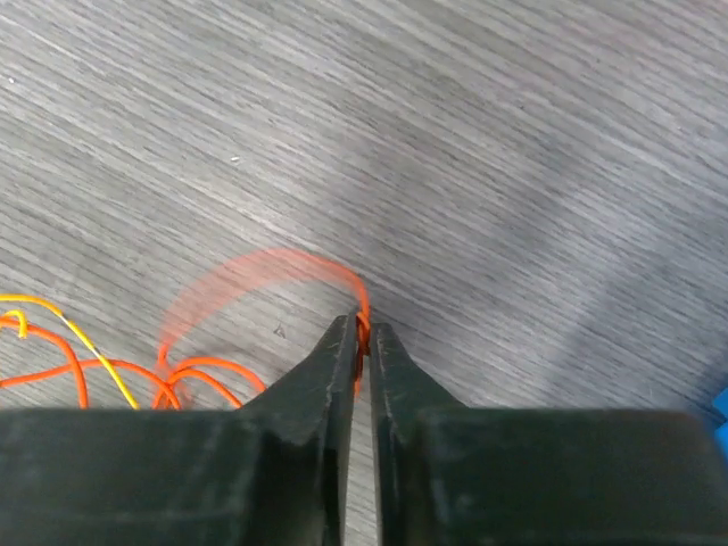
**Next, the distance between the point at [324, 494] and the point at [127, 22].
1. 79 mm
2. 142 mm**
2

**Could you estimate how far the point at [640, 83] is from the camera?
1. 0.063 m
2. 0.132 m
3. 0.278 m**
2

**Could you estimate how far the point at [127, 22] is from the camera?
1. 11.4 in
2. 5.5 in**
2

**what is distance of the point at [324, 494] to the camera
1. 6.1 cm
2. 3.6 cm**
1

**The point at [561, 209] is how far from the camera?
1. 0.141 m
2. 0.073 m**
1

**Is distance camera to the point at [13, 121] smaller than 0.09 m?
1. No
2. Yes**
1

